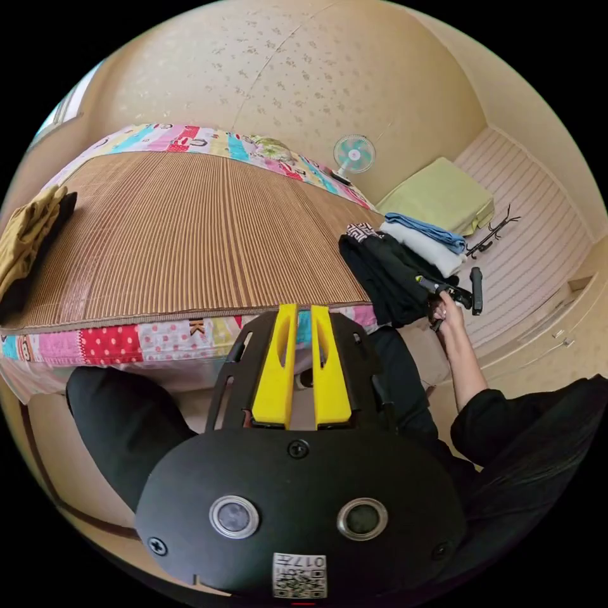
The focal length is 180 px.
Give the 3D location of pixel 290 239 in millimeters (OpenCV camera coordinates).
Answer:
(-55, -230, 549)

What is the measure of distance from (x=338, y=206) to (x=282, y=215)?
57.0 cm

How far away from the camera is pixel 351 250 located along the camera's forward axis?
24.29 inches

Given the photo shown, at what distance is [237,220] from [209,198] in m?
0.147

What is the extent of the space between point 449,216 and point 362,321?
2418mm

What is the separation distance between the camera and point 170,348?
0.250 metres

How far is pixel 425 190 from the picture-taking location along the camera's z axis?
1851 mm

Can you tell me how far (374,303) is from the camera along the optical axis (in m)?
0.580

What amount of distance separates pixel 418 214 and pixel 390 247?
2198 mm

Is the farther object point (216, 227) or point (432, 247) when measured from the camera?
point (432, 247)

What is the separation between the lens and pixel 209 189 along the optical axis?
1.624ft

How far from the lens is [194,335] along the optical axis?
0.278 m

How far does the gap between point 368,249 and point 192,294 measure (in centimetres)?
52.9

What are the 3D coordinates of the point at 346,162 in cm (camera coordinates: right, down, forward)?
(39.6, -149.8, 141.4)

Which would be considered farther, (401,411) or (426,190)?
(426,190)

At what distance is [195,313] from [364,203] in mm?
1658

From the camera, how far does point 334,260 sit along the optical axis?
0.610 metres

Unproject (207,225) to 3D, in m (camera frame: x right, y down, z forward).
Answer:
(-0.268, -0.230, 0.403)

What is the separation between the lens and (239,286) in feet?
1.179

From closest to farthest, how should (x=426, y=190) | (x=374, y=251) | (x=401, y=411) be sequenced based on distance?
(x=401, y=411)
(x=374, y=251)
(x=426, y=190)

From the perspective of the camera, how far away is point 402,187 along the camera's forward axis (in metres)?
2.057

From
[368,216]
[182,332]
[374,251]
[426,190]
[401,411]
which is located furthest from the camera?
[426,190]
